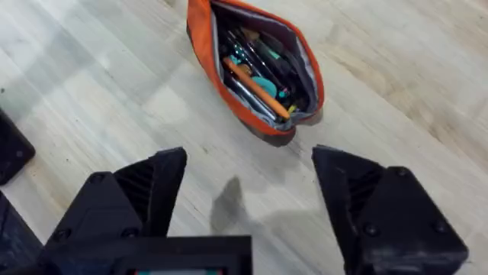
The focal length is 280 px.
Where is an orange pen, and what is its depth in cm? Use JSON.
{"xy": [255, 85], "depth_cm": 33.7}
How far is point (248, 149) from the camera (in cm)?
37.2
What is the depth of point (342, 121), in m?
0.367
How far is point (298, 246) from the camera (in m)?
0.341
